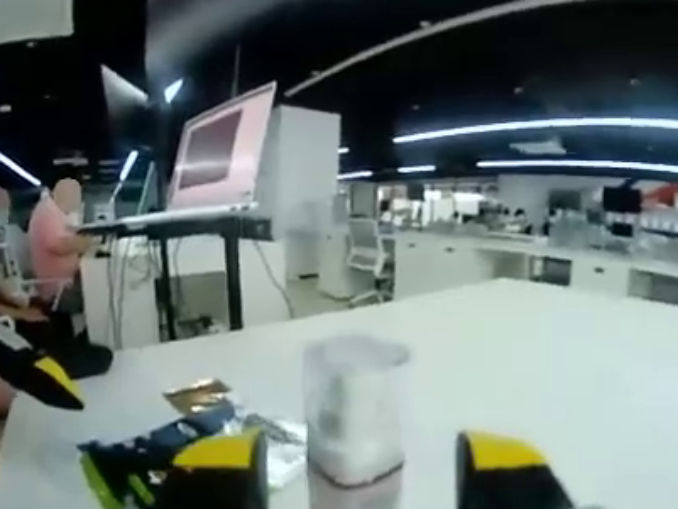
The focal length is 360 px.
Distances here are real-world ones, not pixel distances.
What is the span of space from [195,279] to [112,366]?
63.98 inches

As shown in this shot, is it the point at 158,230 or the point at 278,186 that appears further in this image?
the point at 278,186

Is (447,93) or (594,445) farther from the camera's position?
(447,93)

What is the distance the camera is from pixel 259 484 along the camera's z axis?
83 millimetres

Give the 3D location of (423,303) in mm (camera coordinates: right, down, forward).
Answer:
(169, 97, 693)

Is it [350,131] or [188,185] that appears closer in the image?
[188,185]

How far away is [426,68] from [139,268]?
11.733 feet

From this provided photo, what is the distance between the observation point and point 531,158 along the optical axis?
437.6cm

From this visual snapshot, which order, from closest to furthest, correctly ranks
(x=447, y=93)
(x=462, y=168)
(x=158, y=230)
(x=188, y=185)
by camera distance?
(x=158, y=230) → (x=188, y=185) → (x=447, y=93) → (x=462, y=168)

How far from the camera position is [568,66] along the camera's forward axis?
2.704 metres

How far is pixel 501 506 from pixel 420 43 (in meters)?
3.839

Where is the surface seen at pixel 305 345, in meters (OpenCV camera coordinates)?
(-0.045, 0.120, 0.458)

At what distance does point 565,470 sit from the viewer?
0.176 metres

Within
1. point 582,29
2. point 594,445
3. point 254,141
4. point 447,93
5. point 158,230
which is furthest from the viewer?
point 447,93

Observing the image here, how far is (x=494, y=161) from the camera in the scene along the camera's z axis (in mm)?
4709

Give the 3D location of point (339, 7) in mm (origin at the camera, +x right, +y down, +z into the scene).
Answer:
(-33, -2206, 2608)

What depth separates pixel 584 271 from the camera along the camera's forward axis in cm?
192.2

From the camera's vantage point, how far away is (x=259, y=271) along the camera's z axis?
2160mm

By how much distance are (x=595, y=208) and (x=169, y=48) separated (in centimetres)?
500.9

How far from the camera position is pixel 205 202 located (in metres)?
0.712

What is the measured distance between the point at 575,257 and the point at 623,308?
65.72 inches

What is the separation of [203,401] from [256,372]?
8.3cm

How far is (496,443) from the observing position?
0.089 meters
